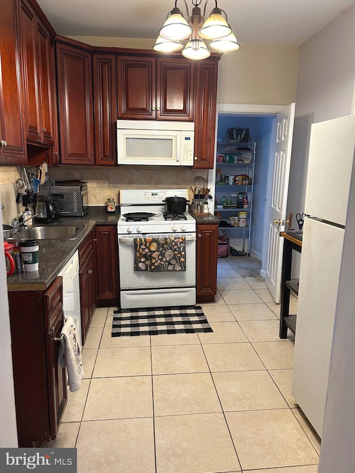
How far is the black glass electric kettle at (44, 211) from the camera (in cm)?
298.2
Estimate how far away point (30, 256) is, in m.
1.607
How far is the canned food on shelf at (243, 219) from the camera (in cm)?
534.4
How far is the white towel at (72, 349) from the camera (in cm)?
165.7
